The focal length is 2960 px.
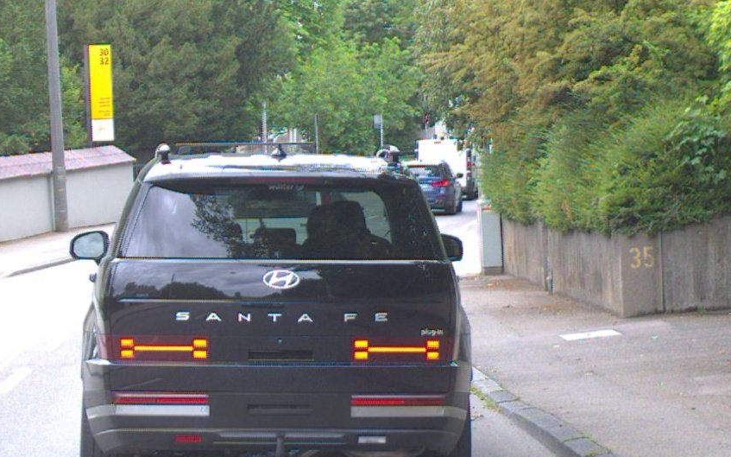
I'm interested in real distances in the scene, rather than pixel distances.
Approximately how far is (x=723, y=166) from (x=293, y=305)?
16316 millimetres

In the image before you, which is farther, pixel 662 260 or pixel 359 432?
pixel 662 260

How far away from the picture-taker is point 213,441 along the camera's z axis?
13173mm

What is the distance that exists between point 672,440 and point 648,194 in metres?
11.3

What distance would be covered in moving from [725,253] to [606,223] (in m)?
2.12

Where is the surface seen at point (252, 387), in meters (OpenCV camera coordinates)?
(-0.50, 0.70, 13.14)

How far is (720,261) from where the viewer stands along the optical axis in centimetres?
2874

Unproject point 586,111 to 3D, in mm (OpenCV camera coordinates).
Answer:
(2377, -1251, 31918)

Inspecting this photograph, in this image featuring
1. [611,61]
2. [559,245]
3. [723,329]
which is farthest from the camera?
[559,245]

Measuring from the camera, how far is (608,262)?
3216 centimetres

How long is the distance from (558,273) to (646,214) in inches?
388

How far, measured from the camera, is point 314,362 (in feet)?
43.3

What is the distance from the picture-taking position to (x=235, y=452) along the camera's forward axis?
13.2m

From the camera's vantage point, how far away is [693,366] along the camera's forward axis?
975 inches

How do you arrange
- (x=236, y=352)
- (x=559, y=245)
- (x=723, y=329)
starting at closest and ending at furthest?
(x=236, y=352) → (x=723, y=329) → (x=559, y=245)

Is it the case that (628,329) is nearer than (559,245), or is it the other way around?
(628,329)

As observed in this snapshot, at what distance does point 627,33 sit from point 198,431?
1901cm

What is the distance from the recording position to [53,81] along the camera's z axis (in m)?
73.9

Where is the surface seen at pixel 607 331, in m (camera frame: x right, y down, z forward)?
(2.47, 1.05, 30.34)

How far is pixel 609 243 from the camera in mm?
31375

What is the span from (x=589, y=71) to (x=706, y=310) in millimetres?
3732

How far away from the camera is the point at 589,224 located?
32.1 meters

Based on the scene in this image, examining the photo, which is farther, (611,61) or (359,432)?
(611,61)
